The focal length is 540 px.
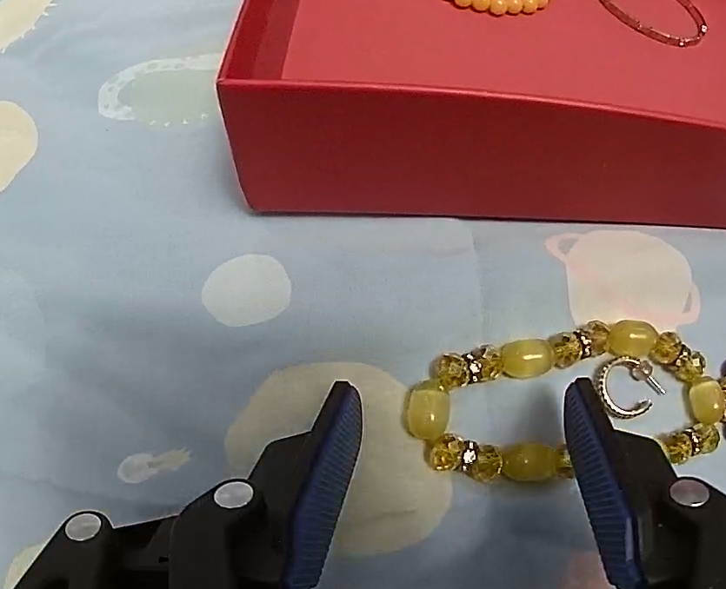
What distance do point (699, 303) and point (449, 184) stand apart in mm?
85

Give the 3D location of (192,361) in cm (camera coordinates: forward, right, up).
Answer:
(13.3, -4.4, -1.8)

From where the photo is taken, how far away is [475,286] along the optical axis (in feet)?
0.464

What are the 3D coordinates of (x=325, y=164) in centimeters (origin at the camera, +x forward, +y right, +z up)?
(12.8, -1.0, 3.1)

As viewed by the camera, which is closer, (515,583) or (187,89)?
(515,583)

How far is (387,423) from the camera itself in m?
0.127

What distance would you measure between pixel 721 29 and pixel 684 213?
5.63 inches

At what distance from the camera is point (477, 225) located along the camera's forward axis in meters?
0.148

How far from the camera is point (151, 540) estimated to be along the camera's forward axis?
79 millimetres

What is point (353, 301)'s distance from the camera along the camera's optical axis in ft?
0.460

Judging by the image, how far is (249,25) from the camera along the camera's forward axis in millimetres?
120

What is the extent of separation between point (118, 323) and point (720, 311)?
6.92 inches

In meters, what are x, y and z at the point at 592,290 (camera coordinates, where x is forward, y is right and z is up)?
(0.140, 0.064, 0.001)

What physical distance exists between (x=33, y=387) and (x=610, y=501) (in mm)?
143

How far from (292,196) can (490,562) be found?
0.105 meters

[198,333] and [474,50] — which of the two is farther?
[474,50]

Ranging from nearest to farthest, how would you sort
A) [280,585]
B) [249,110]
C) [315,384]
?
[280,585] → [249,110] → [315,384]

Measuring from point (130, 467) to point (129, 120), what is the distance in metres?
0.112

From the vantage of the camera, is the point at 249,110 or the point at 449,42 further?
the point at 449,42

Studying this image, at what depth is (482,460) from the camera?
12.0 cm

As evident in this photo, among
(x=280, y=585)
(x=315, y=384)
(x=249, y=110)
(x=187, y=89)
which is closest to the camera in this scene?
(x=280, y=585)

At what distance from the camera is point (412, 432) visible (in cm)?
12.6

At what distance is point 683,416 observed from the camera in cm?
12.5
